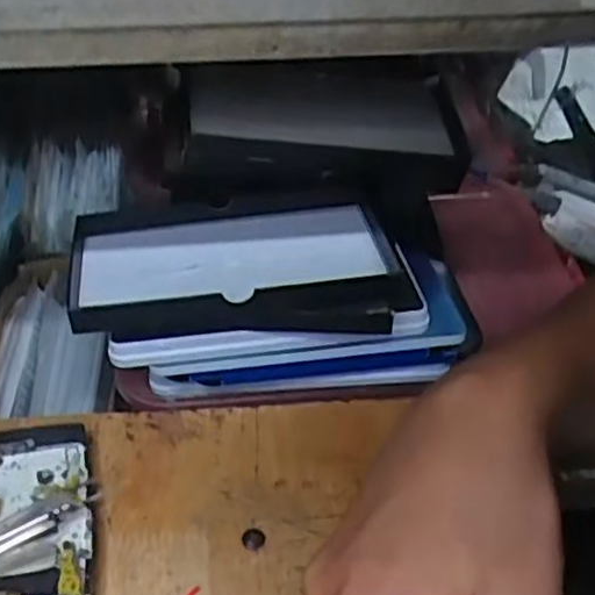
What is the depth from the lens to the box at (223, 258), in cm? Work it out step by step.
Edges: (69, 269), (403, 263)
Physical size parallel to the image plane ≈ 19.7 cm
Apparent size = sqrt((403 - 69)^2 + (269 - 263)^2) = 334 px
Focal length ≈ 760 px
Depth = focal length * physical size / apparent size = 760 * 19.7 / 334 = 44.8 cm
